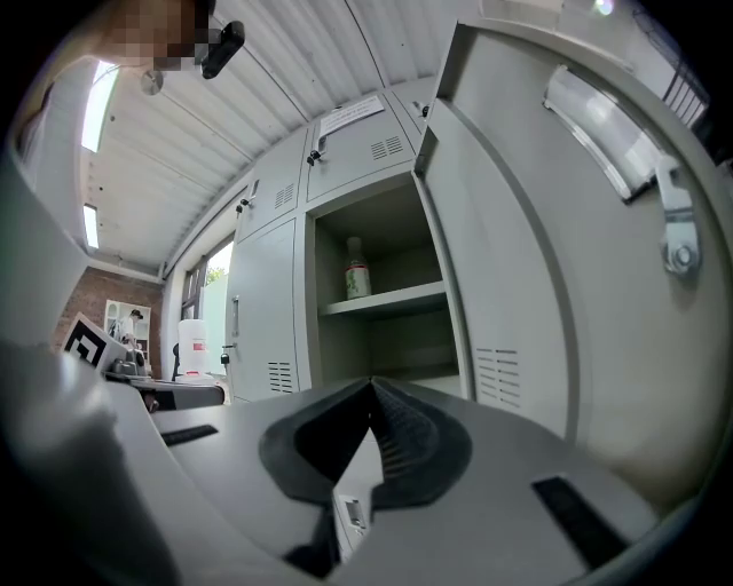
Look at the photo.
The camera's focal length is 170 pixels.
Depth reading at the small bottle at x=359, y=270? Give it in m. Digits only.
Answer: 0.446
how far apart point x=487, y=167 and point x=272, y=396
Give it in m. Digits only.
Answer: 0.498
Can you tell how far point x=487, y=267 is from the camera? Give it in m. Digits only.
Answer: 0.163
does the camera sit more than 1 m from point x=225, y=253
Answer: yes
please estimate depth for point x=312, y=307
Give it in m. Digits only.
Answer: 0.323
